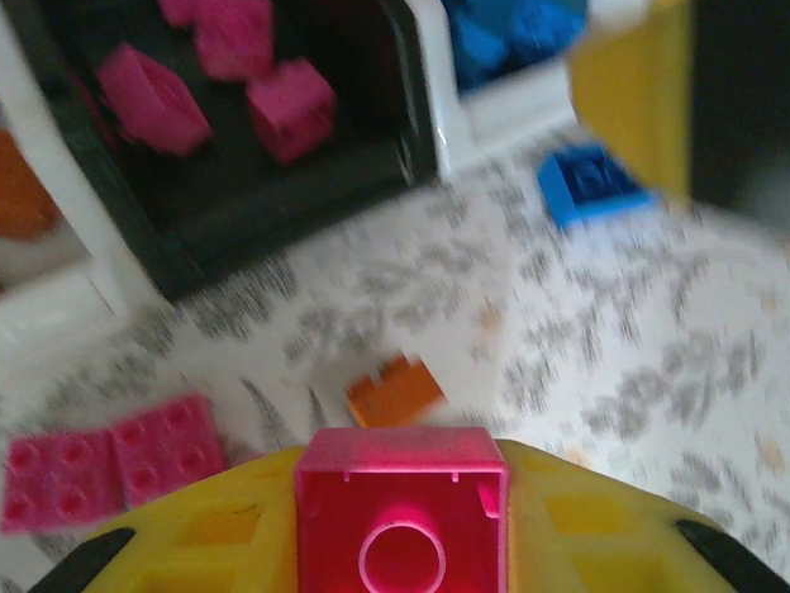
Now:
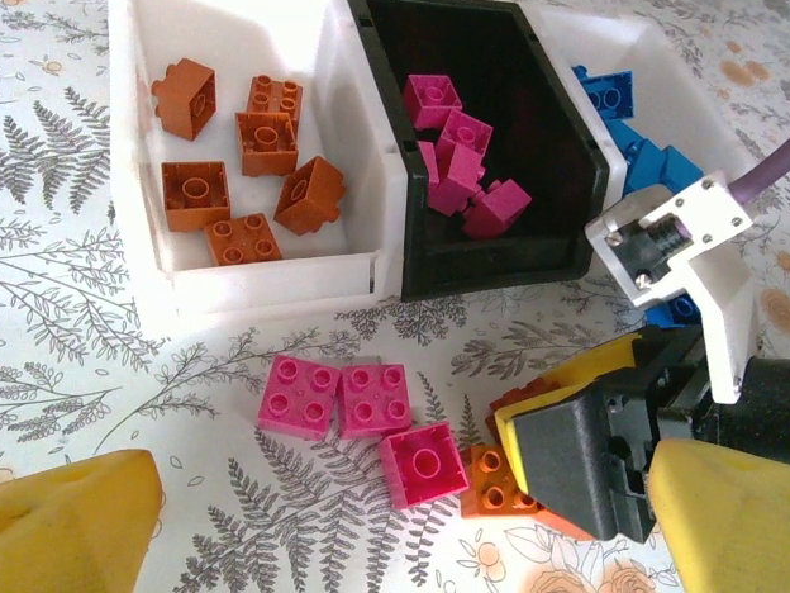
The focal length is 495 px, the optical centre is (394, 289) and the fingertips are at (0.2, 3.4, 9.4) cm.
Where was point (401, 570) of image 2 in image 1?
out of view
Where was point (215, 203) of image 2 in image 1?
out of view
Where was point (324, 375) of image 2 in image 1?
[77, 452]
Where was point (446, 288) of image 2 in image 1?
[224, 268]
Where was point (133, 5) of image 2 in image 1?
out of view
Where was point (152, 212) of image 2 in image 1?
out of view
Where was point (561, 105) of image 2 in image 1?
out of view
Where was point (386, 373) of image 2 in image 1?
[167, 416]
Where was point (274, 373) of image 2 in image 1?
[7, 469]
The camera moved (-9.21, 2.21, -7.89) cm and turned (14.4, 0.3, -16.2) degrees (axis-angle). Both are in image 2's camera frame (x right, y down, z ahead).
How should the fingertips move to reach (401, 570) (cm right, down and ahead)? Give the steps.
Same point in image 1: out of view, so can't triangulate
Depth by eye ≈ 22.1 cm
Right of the camera ≈ 0.3 cm
Down from the camera ≈ 12.7 cm
Offset = (right, down, depth) − fingertips = (0.3, 12.7, 22.1) − (0.2, 3.4, 9.4) = (0.1, 9.3, 12.7) cm
Between the fingers? no
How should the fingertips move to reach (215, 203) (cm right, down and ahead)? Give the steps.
Same point in image 1: out of view, so can't triangulate
Depth by eye ≈ 26.3 cm
Right of the camera = (x − centre x) × depth / focal length = (215 − 394) × 26.3 / 495 = -9.5 cm
Down from the camera = (y − centre y) × depth / focal length = (203 − 289) × 26.3 / 495 = -4.6 cm
Offset = (right, down, depth) − fingertips = (-9.5, -4.6, 26.3) − (0.2, 3.4, 9.4) = (-9.7, -8.0, 16.9) cm
Between the fingers? no
